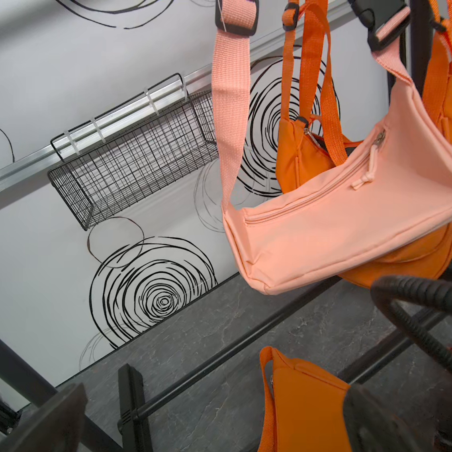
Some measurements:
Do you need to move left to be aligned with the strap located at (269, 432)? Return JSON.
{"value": false}
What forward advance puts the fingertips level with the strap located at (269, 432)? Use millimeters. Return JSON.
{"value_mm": 131}
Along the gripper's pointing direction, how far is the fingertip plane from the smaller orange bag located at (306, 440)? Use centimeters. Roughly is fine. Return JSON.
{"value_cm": 11}
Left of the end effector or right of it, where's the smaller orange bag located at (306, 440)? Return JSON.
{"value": "right"}
